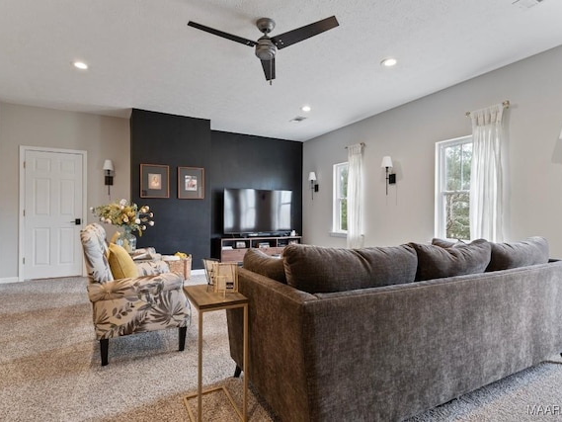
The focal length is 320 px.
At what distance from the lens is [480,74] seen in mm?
3659

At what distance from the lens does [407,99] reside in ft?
14.6

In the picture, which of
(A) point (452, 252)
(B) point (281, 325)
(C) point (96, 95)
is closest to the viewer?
(B) point (281, 325)

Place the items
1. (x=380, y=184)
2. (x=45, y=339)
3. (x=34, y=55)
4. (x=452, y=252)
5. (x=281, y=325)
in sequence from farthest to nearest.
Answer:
(x=380, y=184)
(x=34, y=55)
(x=45, y=339)
(x=452, y=252)
(x=281, y=325)

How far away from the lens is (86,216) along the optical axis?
5.05 m

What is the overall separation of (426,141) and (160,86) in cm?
356

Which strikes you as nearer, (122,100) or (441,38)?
(441,38)

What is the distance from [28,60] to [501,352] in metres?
4.82

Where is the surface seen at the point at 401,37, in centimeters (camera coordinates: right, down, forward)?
(108, -155, 285)

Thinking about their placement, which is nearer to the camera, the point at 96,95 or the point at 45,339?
the point at 45,339

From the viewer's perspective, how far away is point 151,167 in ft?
16.1

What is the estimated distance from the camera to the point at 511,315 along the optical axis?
74.8 inches

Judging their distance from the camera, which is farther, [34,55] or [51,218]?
[51,218]

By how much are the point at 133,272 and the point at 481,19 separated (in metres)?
3.50

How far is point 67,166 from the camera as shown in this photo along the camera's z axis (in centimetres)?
499

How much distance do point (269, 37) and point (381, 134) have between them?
2964 mm

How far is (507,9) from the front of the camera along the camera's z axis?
248cm

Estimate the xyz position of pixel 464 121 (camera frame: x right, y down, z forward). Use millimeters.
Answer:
(2228, -1091, 3885)

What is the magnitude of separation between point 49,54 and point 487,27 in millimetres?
4096

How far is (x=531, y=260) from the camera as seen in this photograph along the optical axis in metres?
2.14

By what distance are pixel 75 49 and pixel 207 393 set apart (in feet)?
10.8

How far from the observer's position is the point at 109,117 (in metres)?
5.24

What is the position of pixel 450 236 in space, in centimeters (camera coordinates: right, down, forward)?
(219, 33, 413)
